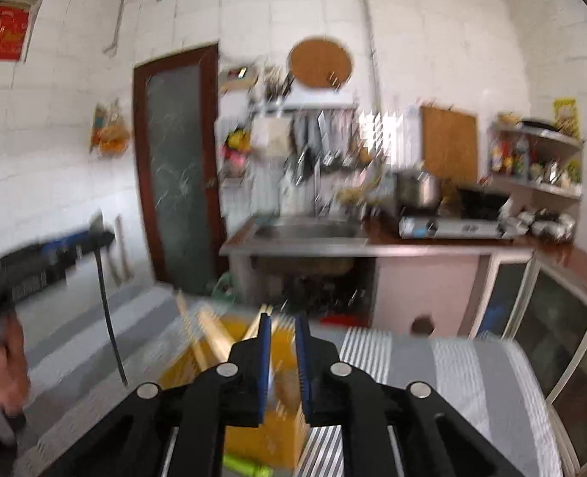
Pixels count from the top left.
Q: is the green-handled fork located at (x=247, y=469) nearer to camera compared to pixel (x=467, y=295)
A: Yes.
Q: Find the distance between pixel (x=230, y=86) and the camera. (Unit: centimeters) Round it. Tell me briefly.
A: The range from the camera to pixel (x=230, y=86) is 130 cm.
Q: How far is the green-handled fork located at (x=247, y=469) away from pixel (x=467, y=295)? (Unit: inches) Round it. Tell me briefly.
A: A string stretched from the green-handled fork located at (x=247, y=469) to pixel (x=467, y=295) would measure 49 in.
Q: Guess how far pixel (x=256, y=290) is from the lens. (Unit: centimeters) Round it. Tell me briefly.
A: The distance between the lens and pixel (x=256, y=290) is 128 cm.
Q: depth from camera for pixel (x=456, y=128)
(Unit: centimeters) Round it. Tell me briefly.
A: In camera coordinates, pixel (x=456, y=128) has a depth of 128 cm.
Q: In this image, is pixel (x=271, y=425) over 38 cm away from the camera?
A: No.
